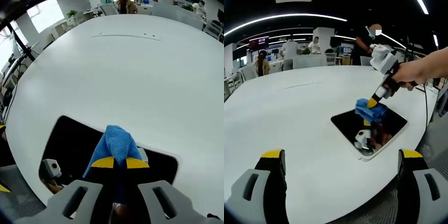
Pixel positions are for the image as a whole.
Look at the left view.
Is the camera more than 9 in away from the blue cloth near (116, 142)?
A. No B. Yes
A
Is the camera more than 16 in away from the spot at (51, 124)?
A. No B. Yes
A
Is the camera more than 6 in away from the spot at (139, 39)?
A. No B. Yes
B
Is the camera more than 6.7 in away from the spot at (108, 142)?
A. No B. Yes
A
